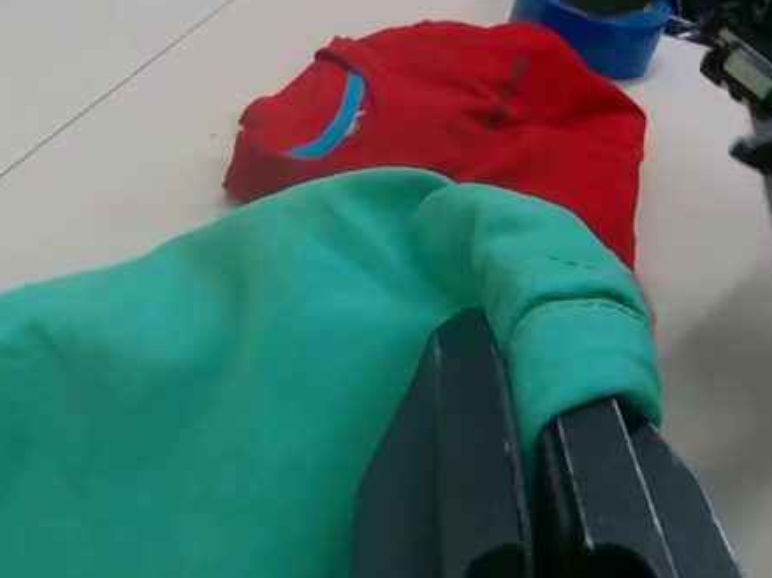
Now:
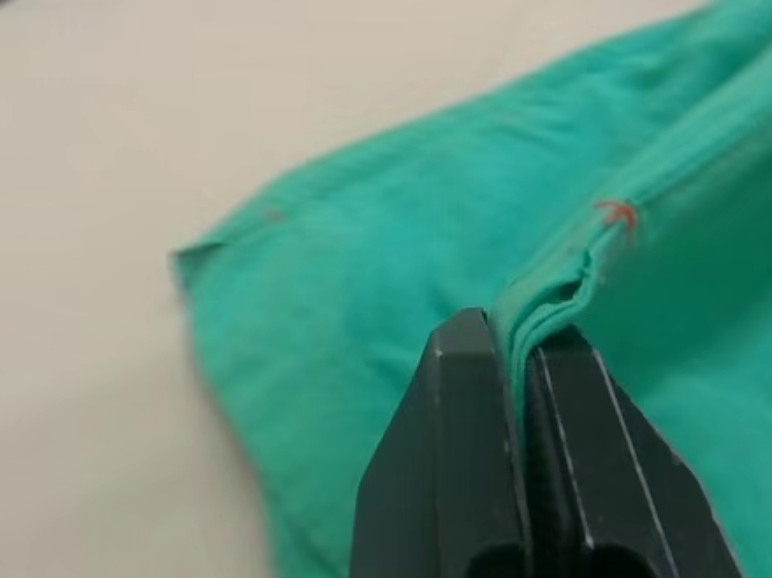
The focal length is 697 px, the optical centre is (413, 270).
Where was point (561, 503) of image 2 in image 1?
on the gripper
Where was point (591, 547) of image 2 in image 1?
on the gripper
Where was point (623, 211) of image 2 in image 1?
moved
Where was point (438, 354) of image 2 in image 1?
on the gripper
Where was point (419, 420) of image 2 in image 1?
on the gripper
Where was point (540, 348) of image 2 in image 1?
on the gripper
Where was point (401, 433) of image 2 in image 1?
on the gripper
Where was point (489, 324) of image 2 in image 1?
on the gripper
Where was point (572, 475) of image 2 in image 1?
on the gripper
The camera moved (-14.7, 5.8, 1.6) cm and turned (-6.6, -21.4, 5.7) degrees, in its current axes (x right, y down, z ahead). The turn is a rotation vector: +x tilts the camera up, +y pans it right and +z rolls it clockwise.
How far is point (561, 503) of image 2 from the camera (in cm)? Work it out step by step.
In image 1: it moves with the camera, so can't triangulate
Depth by eye ≈ 6.1 cm
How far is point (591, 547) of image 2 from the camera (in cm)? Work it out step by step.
In image 1: it moves with the camera, so can't triangulate
Depth by eye ≈ 5.7 cm
